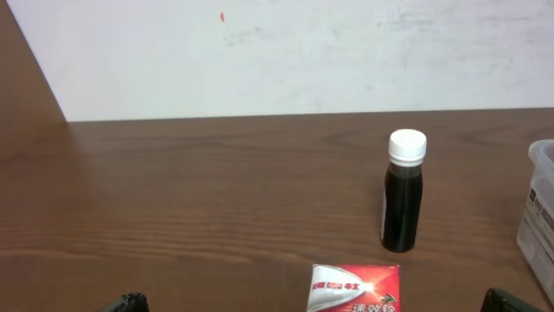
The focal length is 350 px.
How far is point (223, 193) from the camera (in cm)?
42.6
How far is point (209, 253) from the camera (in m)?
0.345
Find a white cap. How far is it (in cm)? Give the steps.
Location: (407, 140)
Endpoints: (407, 129), (407, 166)
Size in the image = 166 − 129 = 37 px
True size ≈ 2.9 cm
Distance from the camera = focal length × true size ÷ size in the image = 350 × 2.9 ÷ 37 = 27.4 cm
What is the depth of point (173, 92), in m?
0.595
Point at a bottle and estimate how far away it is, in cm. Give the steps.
Location: (402, 177)
Endpoints: (384, 189), (422, 192)
Size in the image = √((422 − 384)² + (192 − 189)²) = 38 px
True size ≈ 3.1 cm
Distance from the camera = focal length × true size ÷ size in the image = 350 × 3.1 ÷ 38 = 28.6 cm
